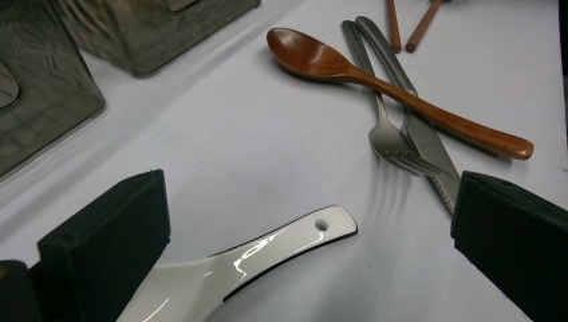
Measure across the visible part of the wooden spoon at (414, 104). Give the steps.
Real size ≈ 17.8 cm
Opposite edges: (267, 39), (529, 156)
Size in the image = √((529 − 267)² + (156 − 39)²) = 287 px
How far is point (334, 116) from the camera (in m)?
0.19
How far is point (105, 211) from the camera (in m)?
0.07
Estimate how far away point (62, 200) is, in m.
0.14
